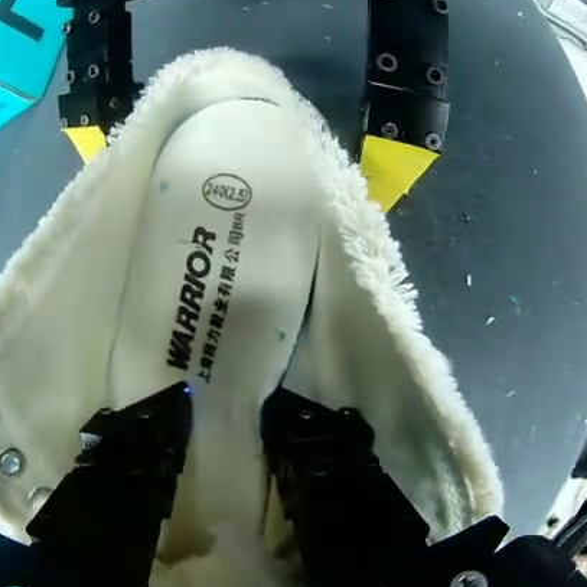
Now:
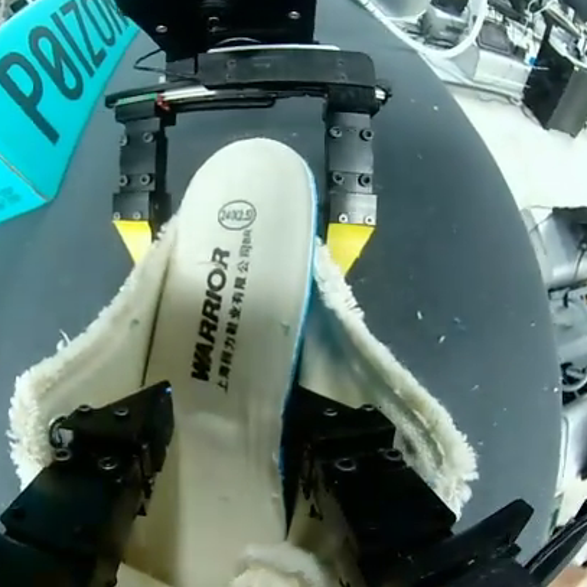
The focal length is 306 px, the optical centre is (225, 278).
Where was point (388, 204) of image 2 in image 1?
[455, 113]
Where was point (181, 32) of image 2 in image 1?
out of view
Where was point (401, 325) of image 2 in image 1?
[447, 288]
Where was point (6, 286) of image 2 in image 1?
out of view
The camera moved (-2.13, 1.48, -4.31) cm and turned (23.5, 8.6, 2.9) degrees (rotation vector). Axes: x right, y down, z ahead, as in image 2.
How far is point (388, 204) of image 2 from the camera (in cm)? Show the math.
In image 1: (455, 113)
Lens distortion: too large to triangulate
Estimated depth ≈ 16.3 cm
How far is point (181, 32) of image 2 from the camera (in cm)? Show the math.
In image 1: out of view, so can't triangulate
Estimated depth ≈ 9.9 cm
